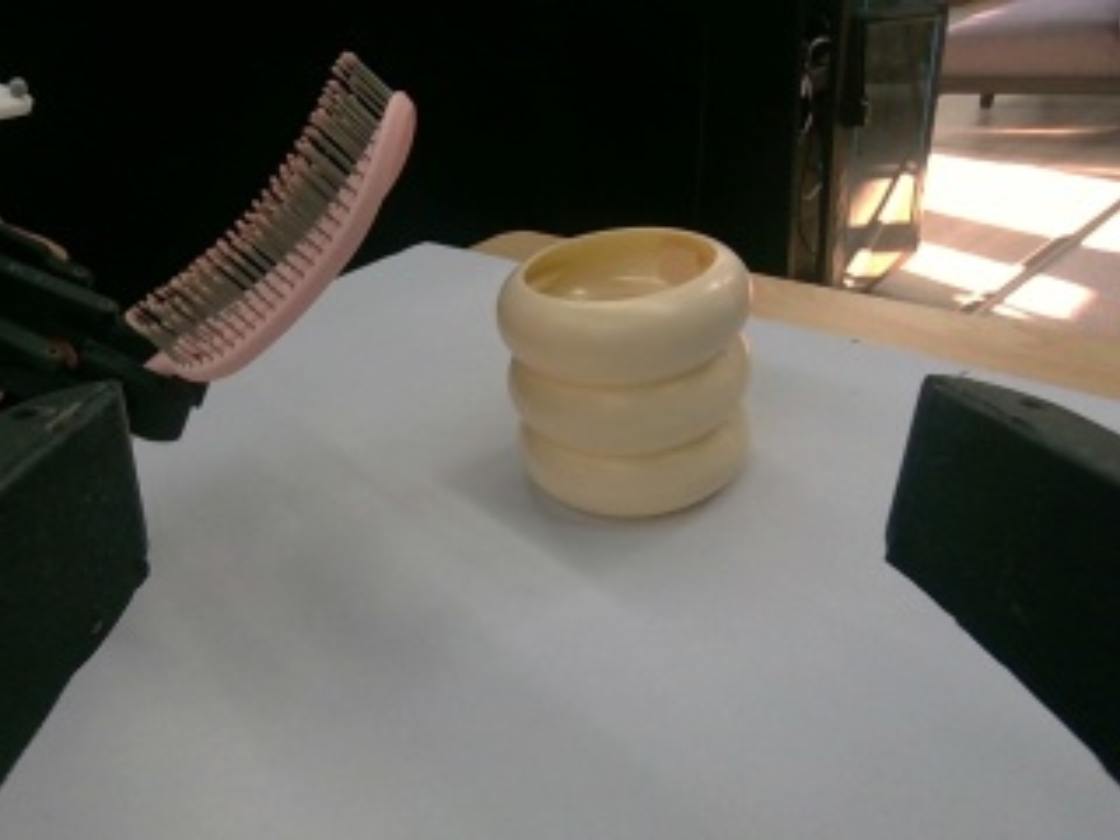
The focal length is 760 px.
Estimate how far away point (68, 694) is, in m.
0.30
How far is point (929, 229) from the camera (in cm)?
229.3
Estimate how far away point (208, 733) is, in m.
0.27
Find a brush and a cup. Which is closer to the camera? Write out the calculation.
Brush: pixel (281, 225), depth ≈ 24.7 cm
Cup: pixel (628, 369), depth ≈ 28.4 cm
Depths: 24.7 < 28.4
Closer: brush
